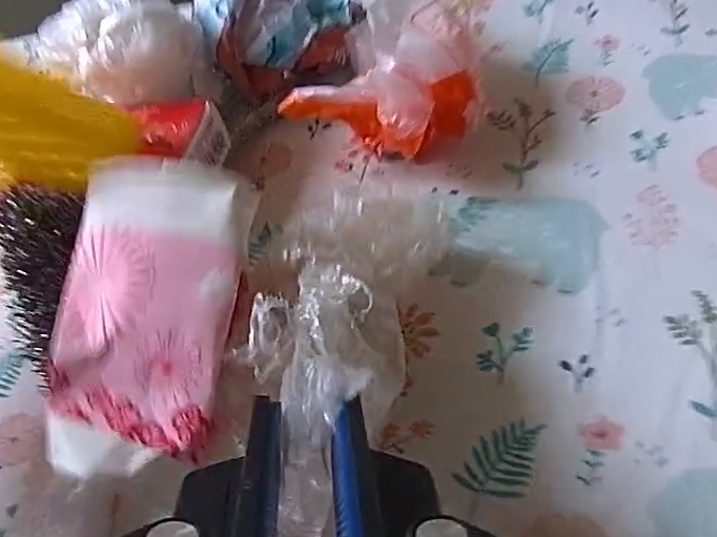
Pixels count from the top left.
Question: How far does the pink-and-white wrapper lie from the point of view of this shot?
Answer: 16.2 cm.

Question: The pink-and-white wrapper — how long is it?
Answer: 8.4 cm.

Question: Estimate how far the pink-and-white wrapper at (162, 238) lies from the floral bear-print cloth at (647, 342) in the physical scene.
Answer: 13.6 cm.

